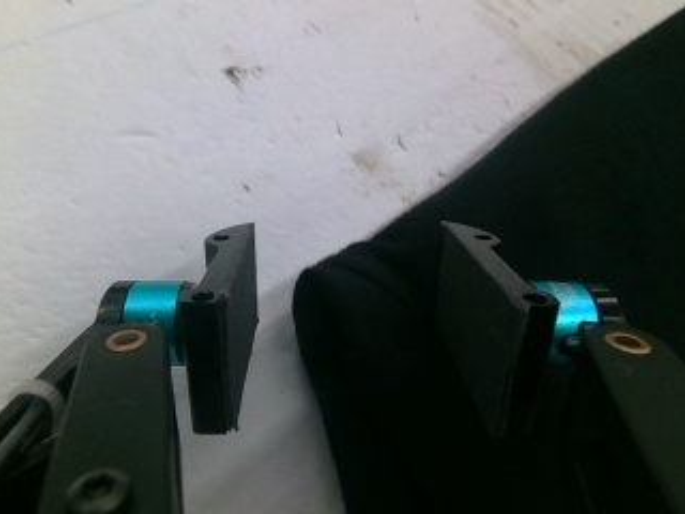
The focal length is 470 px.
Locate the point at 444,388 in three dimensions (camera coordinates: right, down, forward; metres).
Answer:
(0.020, 0.026, 0.095)

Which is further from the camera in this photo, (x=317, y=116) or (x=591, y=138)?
(x=591, y=138)

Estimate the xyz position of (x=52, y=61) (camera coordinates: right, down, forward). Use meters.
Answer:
(-0.084, -0.057, 0.128)

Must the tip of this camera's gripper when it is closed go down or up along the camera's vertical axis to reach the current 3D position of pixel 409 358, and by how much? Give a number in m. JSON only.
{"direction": "down", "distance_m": 0.019}

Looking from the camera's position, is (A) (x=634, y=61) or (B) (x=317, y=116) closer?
(B) (x=317, y=116)

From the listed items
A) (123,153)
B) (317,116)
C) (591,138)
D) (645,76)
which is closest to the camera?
(123,153)

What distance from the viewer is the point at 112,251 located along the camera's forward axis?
109 mm

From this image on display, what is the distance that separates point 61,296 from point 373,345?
2.79 inches

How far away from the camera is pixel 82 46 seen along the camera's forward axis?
134 millimetres

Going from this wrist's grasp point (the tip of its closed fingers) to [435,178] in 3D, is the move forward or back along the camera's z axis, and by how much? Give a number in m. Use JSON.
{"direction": "forward", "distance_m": 0.038}

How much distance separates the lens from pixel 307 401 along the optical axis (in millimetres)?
99

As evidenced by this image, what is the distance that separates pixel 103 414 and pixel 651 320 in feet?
0.431

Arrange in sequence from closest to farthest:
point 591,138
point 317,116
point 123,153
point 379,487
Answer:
point 379,487 → point 123,153 → point 317,116 → point 591,138

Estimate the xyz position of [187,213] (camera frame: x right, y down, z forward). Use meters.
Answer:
(-0.041, -0.012, 0.119)

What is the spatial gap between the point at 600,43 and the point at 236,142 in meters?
0.179

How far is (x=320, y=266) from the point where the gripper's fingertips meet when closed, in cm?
0.7

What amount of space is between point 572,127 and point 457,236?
0.348 feet

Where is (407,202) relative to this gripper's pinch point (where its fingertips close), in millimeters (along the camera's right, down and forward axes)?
(18, -18, 31)

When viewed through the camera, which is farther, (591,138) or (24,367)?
(591,138)

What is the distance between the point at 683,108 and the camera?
19.1cm

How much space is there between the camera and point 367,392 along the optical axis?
0.091m

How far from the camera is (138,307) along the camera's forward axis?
0.240 ft

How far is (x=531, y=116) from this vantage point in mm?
177

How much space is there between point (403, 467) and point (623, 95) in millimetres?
173

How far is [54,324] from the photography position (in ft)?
0.320

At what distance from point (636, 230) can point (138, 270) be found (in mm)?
144

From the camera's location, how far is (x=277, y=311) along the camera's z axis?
0.101 m
